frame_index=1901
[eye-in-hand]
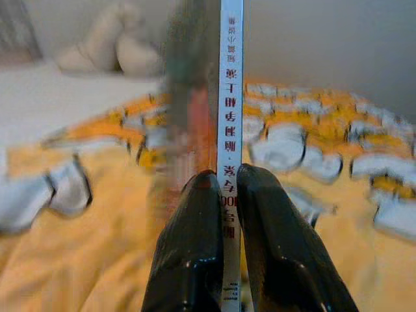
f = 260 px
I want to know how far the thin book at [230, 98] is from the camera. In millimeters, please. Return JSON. {"result_mm": 97}
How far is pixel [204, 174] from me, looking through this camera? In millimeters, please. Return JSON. {"result_mm": 90}
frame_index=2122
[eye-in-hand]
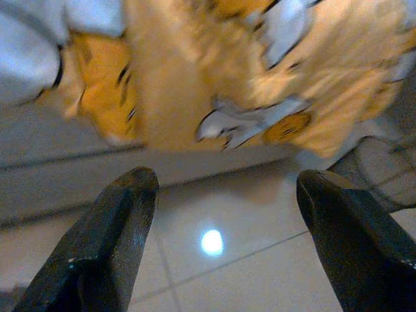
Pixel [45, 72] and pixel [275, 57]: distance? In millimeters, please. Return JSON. {"result_mm": 308}
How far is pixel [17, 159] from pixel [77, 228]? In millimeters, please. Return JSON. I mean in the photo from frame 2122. {"result_mm": 452}
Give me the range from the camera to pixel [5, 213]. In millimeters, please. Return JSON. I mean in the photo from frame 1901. {"result_mm": 247}
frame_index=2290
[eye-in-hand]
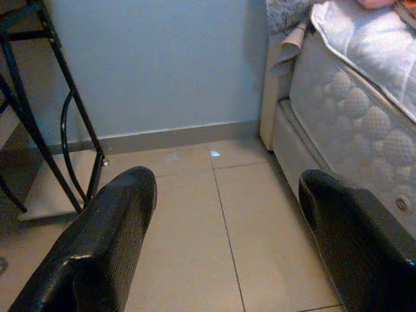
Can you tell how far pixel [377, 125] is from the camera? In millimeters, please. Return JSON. {"result_mm": 458}
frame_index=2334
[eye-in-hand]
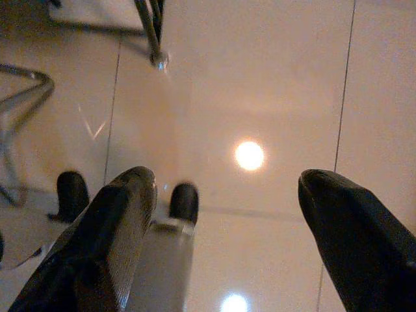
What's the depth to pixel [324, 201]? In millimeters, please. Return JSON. {"result_mm": 84}
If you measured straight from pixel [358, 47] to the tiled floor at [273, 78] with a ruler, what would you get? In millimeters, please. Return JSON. {"result_mm": 224}
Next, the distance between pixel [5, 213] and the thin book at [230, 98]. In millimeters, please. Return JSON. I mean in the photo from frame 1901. {"result_mm": 262}
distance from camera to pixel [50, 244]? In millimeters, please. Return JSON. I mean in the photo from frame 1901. {"result_mm": 225}
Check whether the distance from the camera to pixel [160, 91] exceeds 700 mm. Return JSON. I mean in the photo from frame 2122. {"result": false}
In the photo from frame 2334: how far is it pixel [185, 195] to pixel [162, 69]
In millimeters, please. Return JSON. {"result_mm": 305}
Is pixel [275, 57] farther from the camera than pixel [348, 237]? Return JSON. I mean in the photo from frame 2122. {"result": true}
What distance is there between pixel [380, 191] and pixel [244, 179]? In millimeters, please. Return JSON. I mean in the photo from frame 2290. {"result_mm": 589}
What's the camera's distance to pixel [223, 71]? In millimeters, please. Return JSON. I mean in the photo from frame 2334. {"result_mm": 629}
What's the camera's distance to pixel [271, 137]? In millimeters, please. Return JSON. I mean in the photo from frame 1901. {"result_mm": 542}
